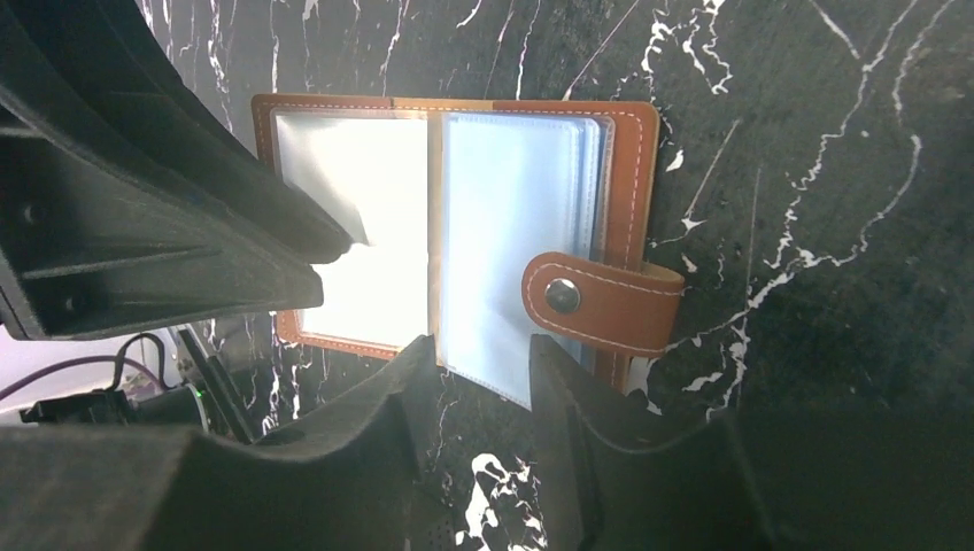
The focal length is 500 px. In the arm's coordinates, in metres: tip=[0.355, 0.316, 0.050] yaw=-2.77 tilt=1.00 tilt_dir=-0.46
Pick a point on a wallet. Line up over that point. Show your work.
Wallet: pixel (485, 194)
Spot straight below the gripper: (515, 323)
Error right in the image ≈ -0.011 m
Error up in the image ≈ 0.042 m
Image right, in the arm's axes = (cos(yaw), sin(yaw)) = (cos(-2.77), sin(-2.77)) = (-0.932, -0.363)
Image up, in the arm's axes = (-sin(yaw), cos(yaw)) = (0.363, -0.932)
Move = error right × image right + error up × image up = -0.011 × (-0.932, -0.363) + 0.042 × (0.363, -0.932) = (0.025, -0.035) m
Goal = tip + move = (0.355, 0.316) + (0.025, -0.035) = (0.380, 0.281) m
Length of the move = √(0.025² + (-0.035)²) = 0.043 m
Already lined up (within 0.02 m)? 0.043 ≥ 0.02, so no
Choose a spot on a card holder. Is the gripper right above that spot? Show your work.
Card holder: pixel (620, 320)
Spot straight below the gripper: (515, 323)
Error right in the image ≈ 0.043 m
Error up in the image ≈ 0.010 m
Image right, in the arm's axes = (cos(yaw), sin(yaw)) = (cos(-2.77), sin(-2.77)) = (-0.932, -0.363)
Image up, in the arm's axes = (-sin(yaw), cos(yaw)) = (0.363, -0.932)
Move = error right × image right + error up × image up = 0.043 × (-0.932, -0.363) + 0.010 × (0.363, -0.932) = (-0.036, -0.025) m
Goal = tip + move = (0.355, 0.316) + (-0.036, -0.025) = (0.319, 0.291) m
Length of the move = √((-0.036)² + (-0.025)²) = 0.044 m
Lined up (within 0.02 m)? 0.044 ≥ 0.02, so no
